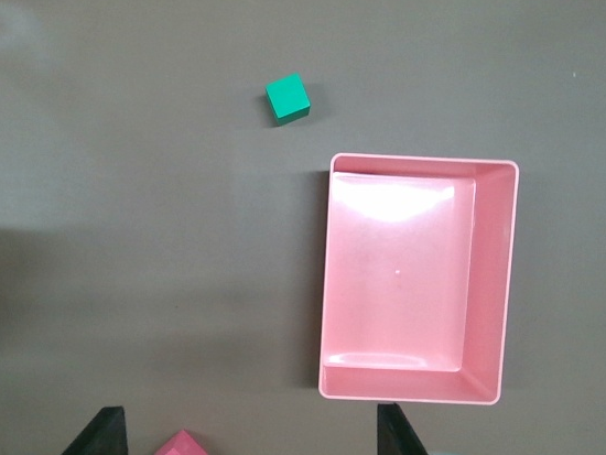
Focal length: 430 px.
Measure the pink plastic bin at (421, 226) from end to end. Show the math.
Actual size: about 32.3 cm
Opposite edges: (412, 399), (424, 157)
Size in the image = sqrt((424 - 412)^2 + (399 - 157)^2) = 242 px
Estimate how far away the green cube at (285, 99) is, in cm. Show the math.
Actual size: about 4.9 cm
Opposite edges: (271, 105), (305, 92)
Size in the image = sqrt((305 - 271)^2 + (105 - 92)^2) = 36 px
Depth = focal length * actual size / size in the image = 430 * 4.9 / 36 = 58.5 cm
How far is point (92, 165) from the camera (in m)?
0.638
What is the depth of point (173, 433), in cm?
66.9
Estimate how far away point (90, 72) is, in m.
0.626
